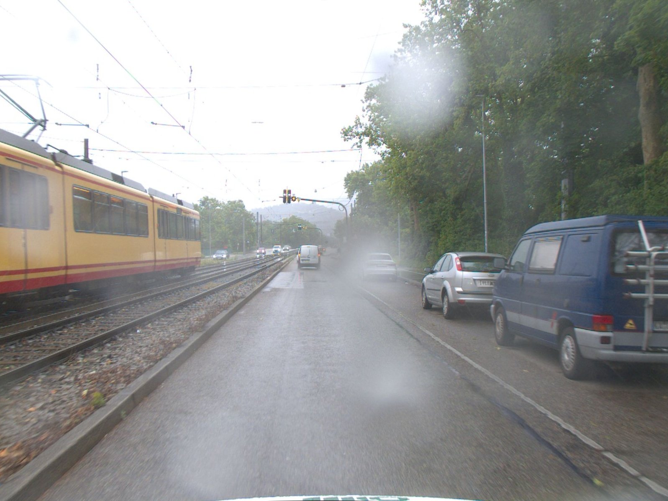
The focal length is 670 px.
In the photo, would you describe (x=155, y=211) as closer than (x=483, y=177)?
Yes

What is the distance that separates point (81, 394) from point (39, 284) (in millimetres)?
8907

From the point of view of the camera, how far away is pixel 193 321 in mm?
13416

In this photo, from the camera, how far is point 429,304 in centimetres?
1799

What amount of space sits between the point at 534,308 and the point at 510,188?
72.6ft

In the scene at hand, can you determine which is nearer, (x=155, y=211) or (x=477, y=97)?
(x=155, y=211)

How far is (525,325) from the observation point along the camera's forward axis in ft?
34.4

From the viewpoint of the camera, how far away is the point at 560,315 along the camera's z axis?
8.82 m

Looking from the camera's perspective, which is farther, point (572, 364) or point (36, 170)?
point (36, 170)

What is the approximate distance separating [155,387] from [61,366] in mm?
1840

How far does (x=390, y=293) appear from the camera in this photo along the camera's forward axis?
23.9 metres

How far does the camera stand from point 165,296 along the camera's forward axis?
71.5ft

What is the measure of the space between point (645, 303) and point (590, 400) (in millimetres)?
1290

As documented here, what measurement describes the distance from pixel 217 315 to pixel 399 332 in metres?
3.85

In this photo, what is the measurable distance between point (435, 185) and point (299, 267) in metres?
11.7

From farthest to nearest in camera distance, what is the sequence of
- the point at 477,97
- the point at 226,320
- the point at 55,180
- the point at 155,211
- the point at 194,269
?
the point at 194,269
the point at 477,97
the point at 155,211
the point at 55,180
the point at 226,320

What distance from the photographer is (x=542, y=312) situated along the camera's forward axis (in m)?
9.60

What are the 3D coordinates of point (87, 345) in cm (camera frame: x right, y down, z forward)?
(-367, 134, 996)

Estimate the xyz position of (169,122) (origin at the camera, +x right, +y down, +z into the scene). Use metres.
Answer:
(-5.80, -4.30, 23.68)

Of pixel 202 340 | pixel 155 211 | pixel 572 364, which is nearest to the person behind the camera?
pixel 572 364

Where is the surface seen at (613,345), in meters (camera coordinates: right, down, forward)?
(3.01, 0.98, 7.32)

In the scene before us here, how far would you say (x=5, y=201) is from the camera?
13857 mm

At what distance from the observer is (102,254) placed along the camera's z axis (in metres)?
19.2
